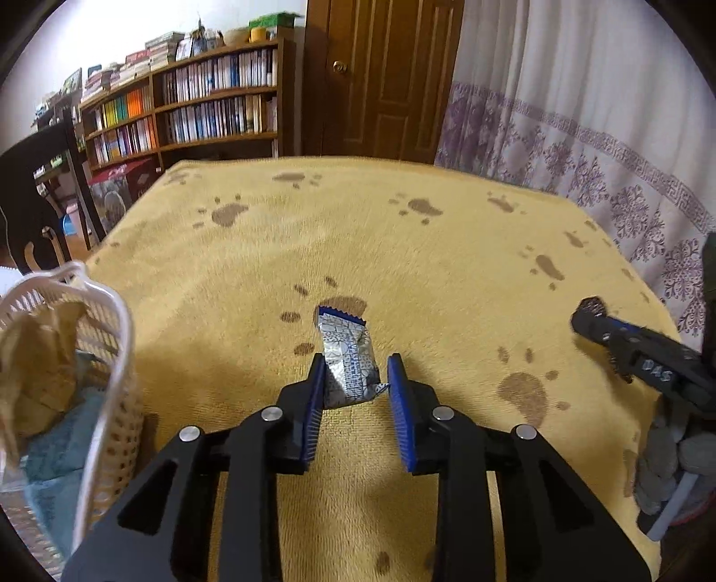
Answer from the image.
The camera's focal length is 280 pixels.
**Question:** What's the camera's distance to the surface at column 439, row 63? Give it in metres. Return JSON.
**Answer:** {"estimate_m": 1.057}

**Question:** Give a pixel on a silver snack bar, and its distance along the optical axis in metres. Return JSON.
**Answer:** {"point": [348, 353], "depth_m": 0.120}

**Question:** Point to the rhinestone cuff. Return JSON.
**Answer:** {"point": null}

